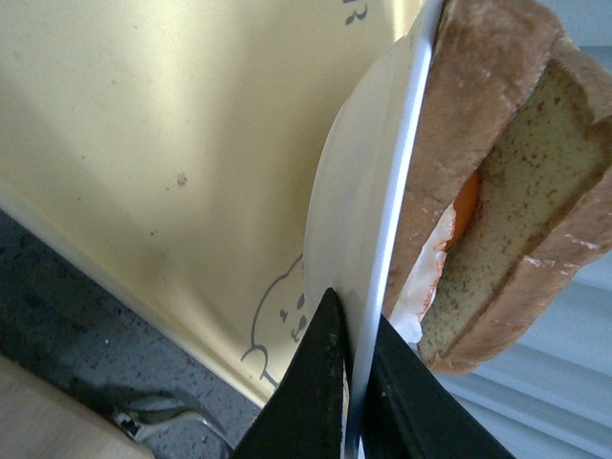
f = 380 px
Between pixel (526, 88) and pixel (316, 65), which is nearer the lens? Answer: Pixel (526, 88), it seems.
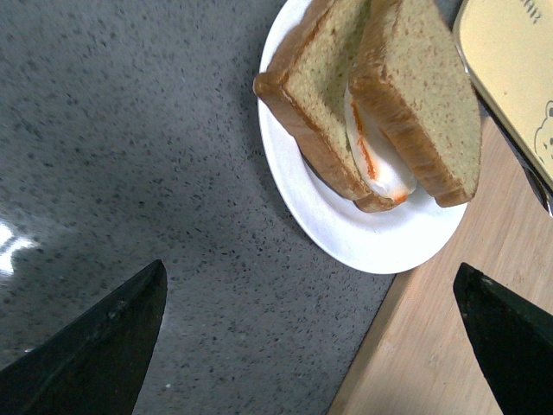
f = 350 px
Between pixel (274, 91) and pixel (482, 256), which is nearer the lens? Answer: Pixel (274, 91), it seems.
